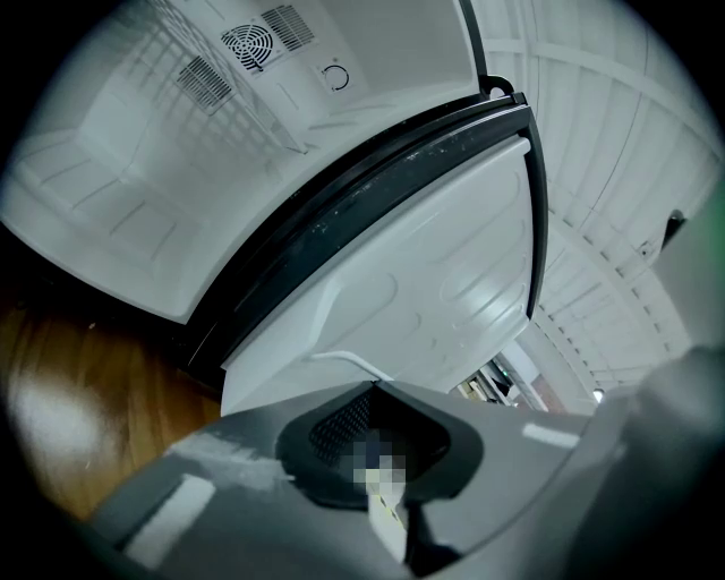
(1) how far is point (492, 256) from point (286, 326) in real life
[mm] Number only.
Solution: 223
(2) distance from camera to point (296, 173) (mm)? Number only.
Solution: 112
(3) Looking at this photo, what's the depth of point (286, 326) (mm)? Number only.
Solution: 110
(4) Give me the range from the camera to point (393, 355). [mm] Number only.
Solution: 206
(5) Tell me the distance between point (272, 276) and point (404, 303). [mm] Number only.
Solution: 119
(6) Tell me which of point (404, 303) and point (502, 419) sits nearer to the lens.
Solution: point (502, 419)
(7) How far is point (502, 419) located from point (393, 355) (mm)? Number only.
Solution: 164
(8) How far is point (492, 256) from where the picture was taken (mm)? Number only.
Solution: 174
